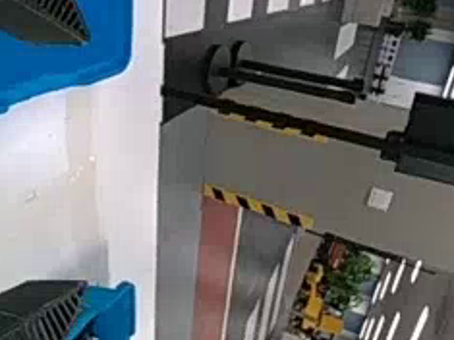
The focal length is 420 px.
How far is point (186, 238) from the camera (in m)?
3.01
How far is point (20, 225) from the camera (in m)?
0.47
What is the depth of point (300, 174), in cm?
265.2
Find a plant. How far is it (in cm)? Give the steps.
Position in the image: (346, 279)
Edges: (332, 273), (360, 286)
Size in pixels = sqrt((360 - 332)**2 + (286 - 273)**2) = 31 px
Physical size ~ 77.6 cm
Depth = focal length * physical size / size in pixels = 420 * 77.6 / 31 = 1051.4 cm
